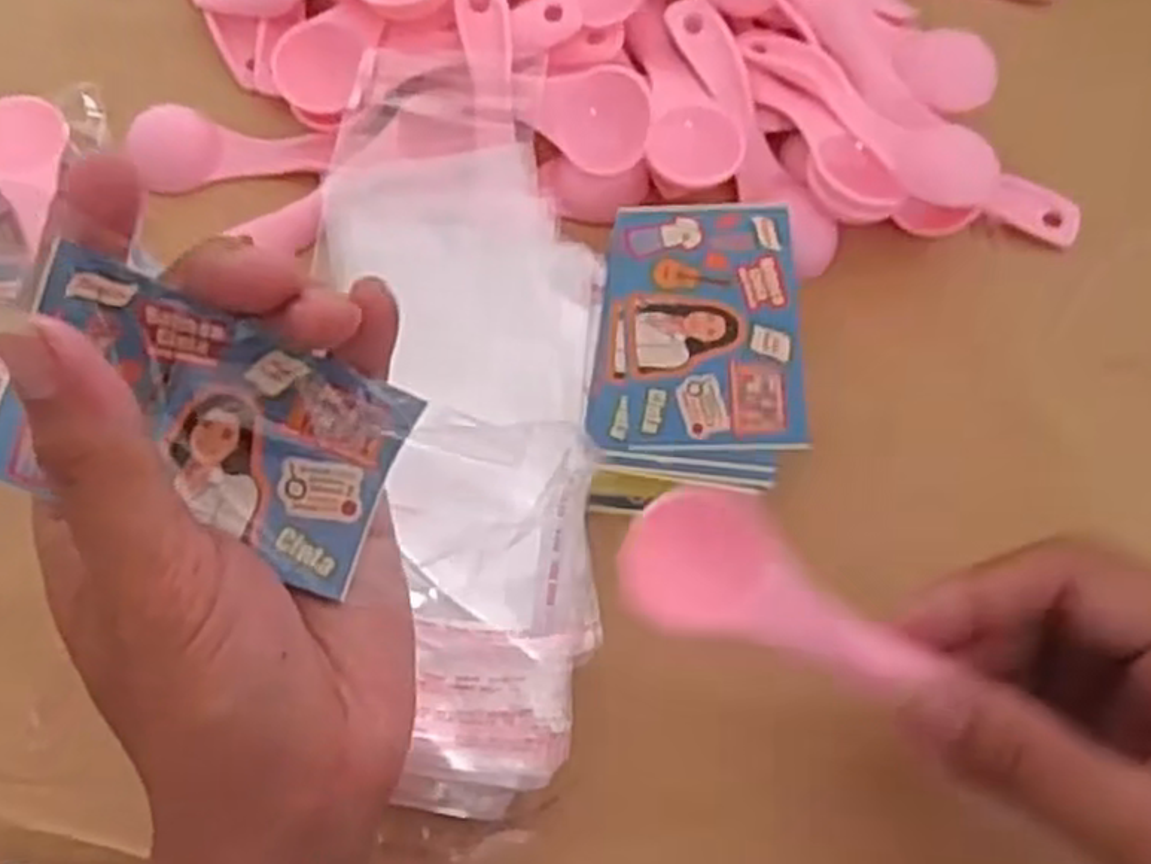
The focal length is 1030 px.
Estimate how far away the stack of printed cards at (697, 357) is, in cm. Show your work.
Edge pixels: (639, 207), (639, 509)
True size ~ 10.3 cm
Size in the image = 509 - 207 = 302 px
Depth = focal length * true size / size in the image = 1030 * 10.3 / 302 = 35.1 cm
